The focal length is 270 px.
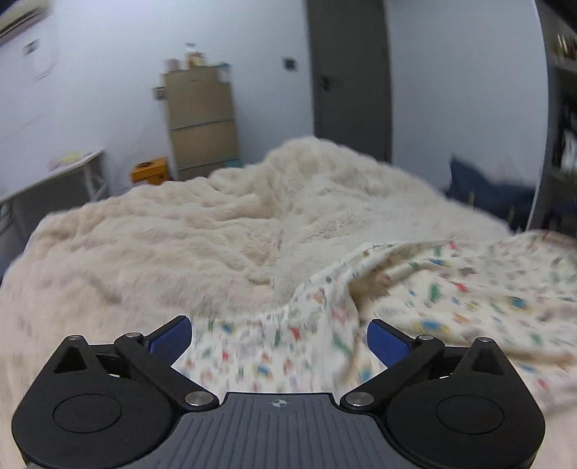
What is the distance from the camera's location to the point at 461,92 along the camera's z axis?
133.2cm

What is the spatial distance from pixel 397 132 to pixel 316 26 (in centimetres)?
117.0

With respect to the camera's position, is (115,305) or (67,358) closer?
(67,358)

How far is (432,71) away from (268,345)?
227.3 cm

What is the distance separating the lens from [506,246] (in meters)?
0.30

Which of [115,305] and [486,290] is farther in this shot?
[115,305]

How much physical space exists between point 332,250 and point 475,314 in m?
0.22

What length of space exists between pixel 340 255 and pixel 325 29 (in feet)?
7.02

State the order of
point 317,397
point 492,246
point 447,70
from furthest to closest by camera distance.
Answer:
1. point 447,70
2. point 492,246
3. point 317,397

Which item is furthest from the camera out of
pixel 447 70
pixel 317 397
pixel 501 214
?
pixel 447 70

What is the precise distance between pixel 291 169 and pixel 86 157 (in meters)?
1.41

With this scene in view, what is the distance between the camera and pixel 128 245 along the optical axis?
620mm

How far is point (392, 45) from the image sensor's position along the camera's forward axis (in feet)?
5.51

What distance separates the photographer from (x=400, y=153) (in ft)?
7.00

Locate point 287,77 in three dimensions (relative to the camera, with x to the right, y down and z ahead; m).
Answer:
(0.063, -1.340, 1.699)

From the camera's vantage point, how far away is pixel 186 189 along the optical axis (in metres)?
0.95

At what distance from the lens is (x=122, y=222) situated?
757 millimetres

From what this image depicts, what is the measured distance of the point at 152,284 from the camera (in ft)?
1.59

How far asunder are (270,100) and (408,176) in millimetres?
1425

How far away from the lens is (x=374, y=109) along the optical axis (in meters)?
1.98

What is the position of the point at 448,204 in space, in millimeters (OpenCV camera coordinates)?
(425, -131, 576)

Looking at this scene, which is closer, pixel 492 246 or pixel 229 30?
pixel 492 246

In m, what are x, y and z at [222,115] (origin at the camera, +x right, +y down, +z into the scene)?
(-0.327, -0.808, 1.380)
